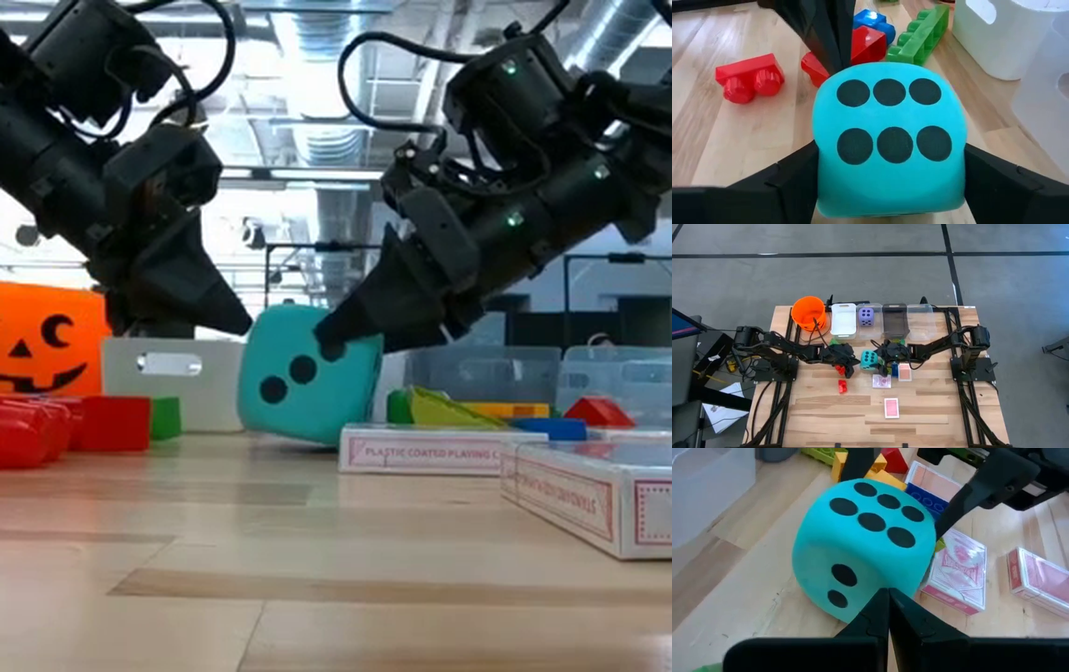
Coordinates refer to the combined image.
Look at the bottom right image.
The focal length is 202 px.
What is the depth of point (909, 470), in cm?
28.1
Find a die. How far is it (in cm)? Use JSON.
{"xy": [857, 566], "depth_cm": 10.9}
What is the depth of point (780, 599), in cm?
16.5
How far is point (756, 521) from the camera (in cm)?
19.3
